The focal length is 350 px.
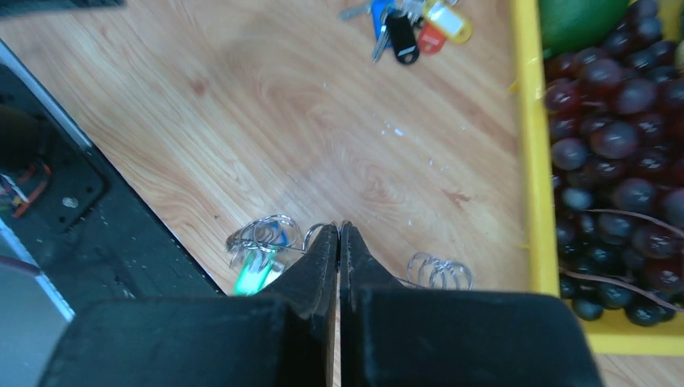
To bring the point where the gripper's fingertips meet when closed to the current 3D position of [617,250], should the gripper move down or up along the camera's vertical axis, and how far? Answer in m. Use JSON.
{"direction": "down", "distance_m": 0.021}

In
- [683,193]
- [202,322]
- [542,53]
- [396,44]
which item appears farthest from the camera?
[396,44]

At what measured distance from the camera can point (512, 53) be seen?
293 millimetres

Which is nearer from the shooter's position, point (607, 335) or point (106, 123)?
point (607, 335)

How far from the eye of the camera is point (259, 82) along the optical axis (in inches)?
12.87

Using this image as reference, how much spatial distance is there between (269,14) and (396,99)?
0.151 metres

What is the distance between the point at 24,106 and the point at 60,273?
0.589 feet

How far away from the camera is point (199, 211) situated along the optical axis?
32.3 cm

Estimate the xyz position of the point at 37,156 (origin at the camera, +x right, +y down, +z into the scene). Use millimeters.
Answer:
(-297, -35, 338)

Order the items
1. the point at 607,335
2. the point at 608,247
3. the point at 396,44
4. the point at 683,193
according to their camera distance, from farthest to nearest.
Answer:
the point at 396,44 > the point at 608,247 > the point at 607,335 > the point at 683,193

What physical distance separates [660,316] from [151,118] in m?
0.432

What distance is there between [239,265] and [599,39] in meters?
0.334

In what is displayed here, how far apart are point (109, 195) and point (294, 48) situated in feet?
0.755

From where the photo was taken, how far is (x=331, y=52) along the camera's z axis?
31.9cm

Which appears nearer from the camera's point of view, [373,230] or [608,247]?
[608,247]

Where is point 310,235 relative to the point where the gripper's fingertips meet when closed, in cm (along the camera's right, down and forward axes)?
(-1.9, 2.0, 15.6)

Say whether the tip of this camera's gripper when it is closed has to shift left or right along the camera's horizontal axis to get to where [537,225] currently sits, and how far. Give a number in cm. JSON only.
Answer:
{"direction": "right", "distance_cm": 13.3}

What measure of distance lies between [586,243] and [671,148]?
0.078 metres

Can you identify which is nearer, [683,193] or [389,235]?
[683,193]

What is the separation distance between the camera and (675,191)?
0.578ft

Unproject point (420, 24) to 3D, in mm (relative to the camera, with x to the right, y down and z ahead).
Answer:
(73, -148, 306)

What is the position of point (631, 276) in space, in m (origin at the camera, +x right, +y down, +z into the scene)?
(0.196, 0.057, 0.230)

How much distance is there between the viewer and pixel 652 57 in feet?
0.767

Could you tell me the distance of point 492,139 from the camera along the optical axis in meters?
0.289

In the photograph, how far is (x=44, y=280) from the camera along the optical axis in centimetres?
33.7

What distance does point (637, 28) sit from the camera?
0.804 ft

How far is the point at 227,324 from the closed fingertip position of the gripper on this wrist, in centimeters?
11.7
